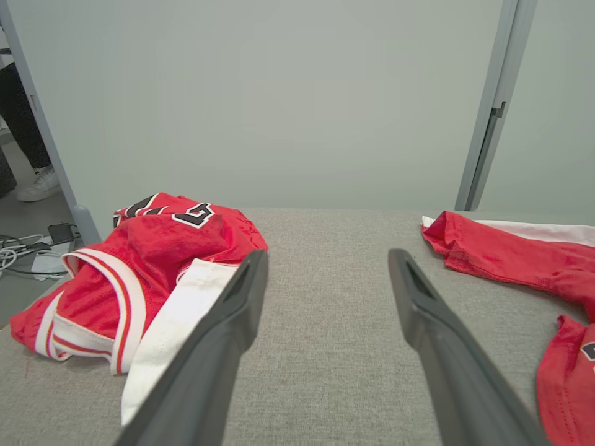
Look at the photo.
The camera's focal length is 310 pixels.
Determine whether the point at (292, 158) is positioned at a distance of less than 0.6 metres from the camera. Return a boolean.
False
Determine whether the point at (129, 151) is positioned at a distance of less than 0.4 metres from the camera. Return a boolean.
False
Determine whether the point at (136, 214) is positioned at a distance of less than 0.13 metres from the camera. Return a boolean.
False
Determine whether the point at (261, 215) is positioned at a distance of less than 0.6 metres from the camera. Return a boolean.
True
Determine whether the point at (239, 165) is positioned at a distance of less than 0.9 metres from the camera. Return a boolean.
True
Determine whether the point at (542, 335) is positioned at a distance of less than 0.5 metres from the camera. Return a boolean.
True
